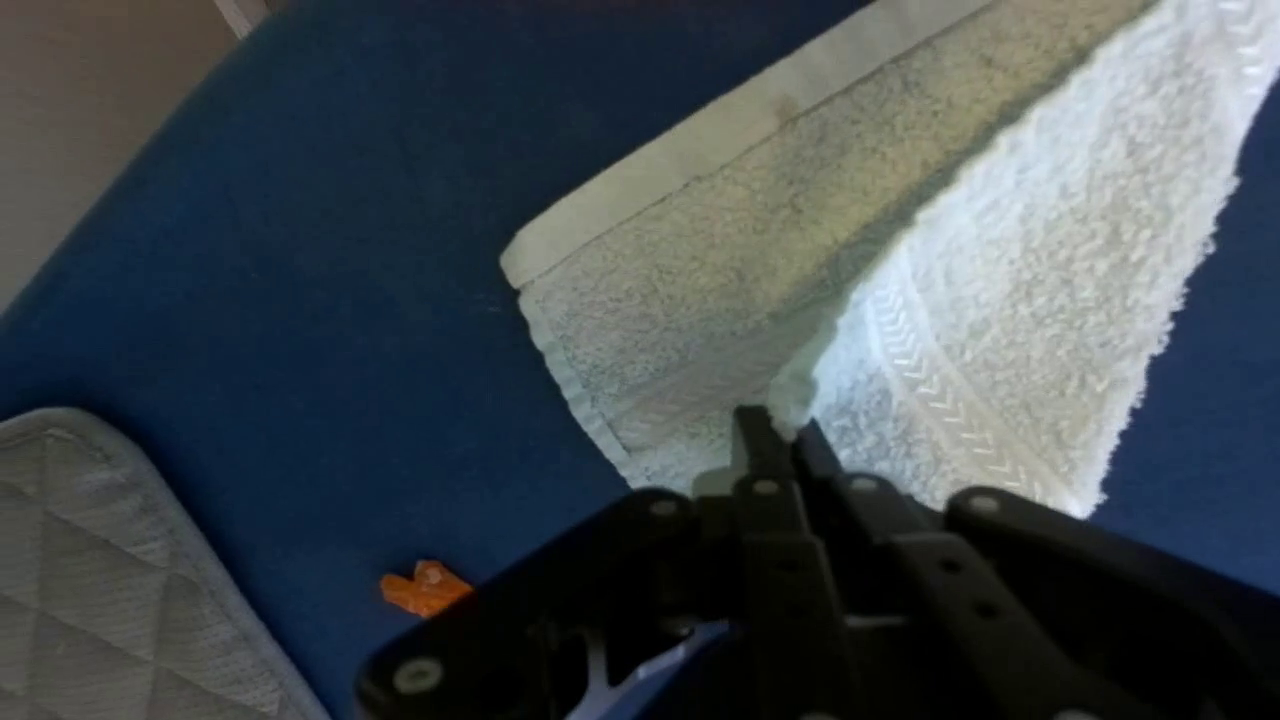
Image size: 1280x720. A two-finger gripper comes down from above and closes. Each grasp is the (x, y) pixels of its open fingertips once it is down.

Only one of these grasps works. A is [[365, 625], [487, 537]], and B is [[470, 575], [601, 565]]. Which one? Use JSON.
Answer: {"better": "A", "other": "misses"}

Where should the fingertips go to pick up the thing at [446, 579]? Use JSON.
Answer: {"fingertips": [[362, 585], [484, 576]]}

